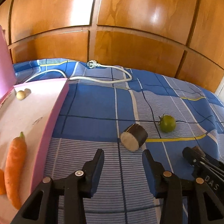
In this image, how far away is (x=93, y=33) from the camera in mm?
322

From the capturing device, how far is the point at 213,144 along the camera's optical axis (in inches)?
5.96

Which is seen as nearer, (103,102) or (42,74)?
(103,102)

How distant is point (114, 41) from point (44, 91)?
0.934 ft

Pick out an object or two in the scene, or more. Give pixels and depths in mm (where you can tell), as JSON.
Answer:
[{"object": "green round fruit", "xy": [168, 123], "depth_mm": 183}, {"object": "carrot", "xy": [15, 168]}, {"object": "white cord", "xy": [107, 82]}, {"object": "pink tray", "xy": [43, 140], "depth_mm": 123}]

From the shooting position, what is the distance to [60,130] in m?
0.174

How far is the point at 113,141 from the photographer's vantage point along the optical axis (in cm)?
17.0

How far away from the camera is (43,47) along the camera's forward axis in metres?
0.320

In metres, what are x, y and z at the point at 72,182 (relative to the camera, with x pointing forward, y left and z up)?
(0.063, 0.028, -0.047)

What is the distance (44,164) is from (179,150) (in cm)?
21.6

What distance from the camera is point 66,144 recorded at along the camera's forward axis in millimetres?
155

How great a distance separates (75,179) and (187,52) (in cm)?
55.4

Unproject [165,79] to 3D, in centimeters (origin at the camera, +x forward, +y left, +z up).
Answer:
(37.7, -19.8, 12.5)

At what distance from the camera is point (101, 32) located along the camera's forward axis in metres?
0.323

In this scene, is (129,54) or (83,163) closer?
(83,163)

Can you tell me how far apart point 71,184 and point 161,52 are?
1.572 ft

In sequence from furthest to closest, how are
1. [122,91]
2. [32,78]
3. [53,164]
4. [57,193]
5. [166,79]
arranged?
[166,79] → [32,78] → [122,91] → [53,164] → [57,193]

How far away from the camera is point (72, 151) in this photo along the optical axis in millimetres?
148
